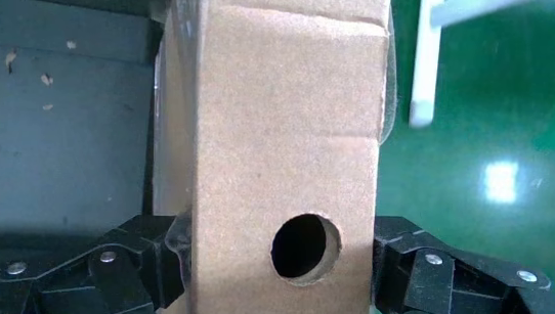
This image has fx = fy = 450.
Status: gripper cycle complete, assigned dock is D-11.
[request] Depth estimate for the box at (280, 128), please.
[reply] That's 4.6 inches.
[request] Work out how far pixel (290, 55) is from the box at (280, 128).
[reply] Roughly 0.7 inches in a straight line.
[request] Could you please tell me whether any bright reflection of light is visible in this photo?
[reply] Yes, on the green surface.
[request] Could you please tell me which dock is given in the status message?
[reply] The assigned dock is D-11.
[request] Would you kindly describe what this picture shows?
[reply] A brown cardboard box with a round hole in it sits between two black gripper fingers, with a grey surface on the left and a shiny green surface on the right.
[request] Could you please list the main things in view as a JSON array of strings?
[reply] ["cardboard box", "black gripper fingers", "grey surface", "green surface", "white bar-like object"]
